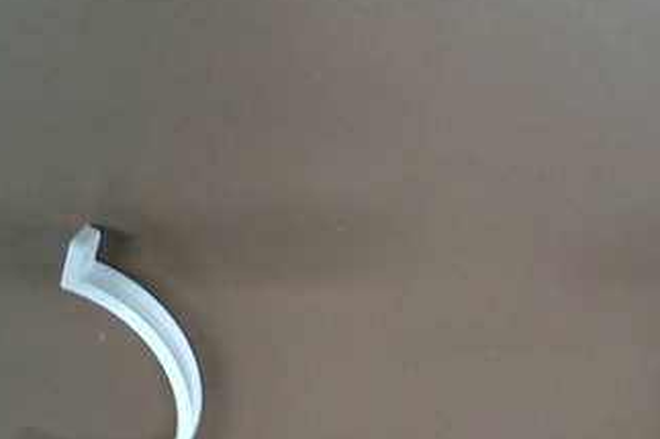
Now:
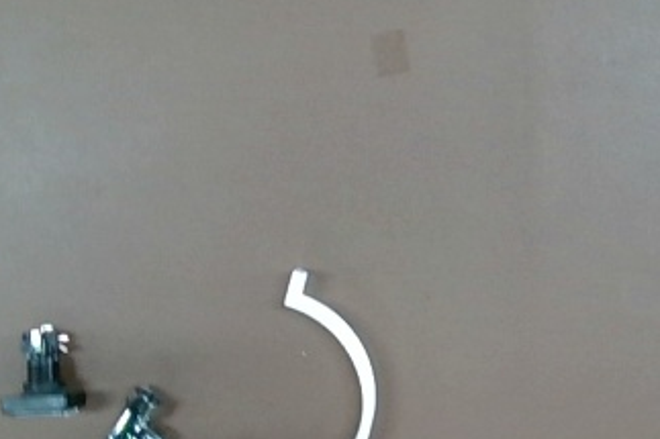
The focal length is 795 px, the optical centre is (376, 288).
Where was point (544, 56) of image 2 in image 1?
out of view
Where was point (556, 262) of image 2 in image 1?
[461, 243]
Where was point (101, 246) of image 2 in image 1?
out of view
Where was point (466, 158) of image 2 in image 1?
[341, 82]
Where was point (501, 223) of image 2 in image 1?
[387, 183]
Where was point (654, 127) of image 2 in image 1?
[632, 62]
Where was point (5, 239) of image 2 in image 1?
out of view
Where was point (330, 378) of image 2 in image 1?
[139, 368]
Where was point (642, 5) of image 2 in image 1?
out of view
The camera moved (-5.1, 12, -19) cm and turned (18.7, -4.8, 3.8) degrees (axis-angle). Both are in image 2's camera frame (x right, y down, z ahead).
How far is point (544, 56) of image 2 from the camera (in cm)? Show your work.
In image 1: out of view, so can't triangulate
Estimated depth: about 55.2 cm
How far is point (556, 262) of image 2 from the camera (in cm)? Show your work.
In image 1: (461, 243)
Lens distortion: small
With the camera's turn undone = (461, 243) rotated by (-18.7, 4.8, -3.8) degrees = (539, 501)
Shift in y = 501 - 262 = 239 px
Pixels from centre = 501 - 288 = 213 px
Depth = (focal length * move down - pixels from centre * move ahead) / shift = (795 * 12 - 213 * (-19)) / 239 = (9540 - (-4047)) / 239 = 13587 / 239 = 56.8 cm
